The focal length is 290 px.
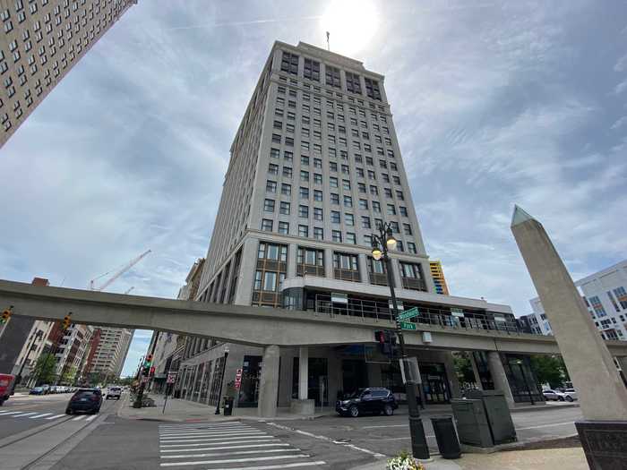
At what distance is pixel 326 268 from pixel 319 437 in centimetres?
2624

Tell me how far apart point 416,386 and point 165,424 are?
2689 centimetres

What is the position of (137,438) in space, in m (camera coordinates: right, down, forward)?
(-7.02, 8.11, 11.70)

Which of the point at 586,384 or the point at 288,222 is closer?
the point at 586,384

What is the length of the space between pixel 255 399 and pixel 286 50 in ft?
210

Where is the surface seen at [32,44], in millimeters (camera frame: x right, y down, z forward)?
(-51627, -35076, 53969)

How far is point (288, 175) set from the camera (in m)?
44.8

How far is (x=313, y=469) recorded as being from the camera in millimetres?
7527

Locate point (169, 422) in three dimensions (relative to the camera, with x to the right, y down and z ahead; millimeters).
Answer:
(-8884, 11569, 18141)

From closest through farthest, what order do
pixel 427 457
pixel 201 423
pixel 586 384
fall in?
pixel 586 384 → pixel 427 457 → pixel 201 423

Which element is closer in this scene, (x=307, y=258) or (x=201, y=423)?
(x=201, y=423)

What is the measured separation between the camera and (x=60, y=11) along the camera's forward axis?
58000 mm

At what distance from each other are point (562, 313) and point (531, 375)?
40950 millimetres

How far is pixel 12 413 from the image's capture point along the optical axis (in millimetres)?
18984

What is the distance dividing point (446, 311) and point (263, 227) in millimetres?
26134

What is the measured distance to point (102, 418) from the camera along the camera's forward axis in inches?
744

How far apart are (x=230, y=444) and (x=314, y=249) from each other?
2972 centimetres

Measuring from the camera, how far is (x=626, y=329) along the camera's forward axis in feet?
259

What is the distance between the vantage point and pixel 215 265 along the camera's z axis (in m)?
53.5

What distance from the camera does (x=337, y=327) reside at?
82.4ft

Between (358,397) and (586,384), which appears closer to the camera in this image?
(586,384)

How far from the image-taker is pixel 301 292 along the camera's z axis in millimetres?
31031

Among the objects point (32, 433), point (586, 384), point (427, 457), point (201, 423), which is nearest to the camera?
point (586, 384)
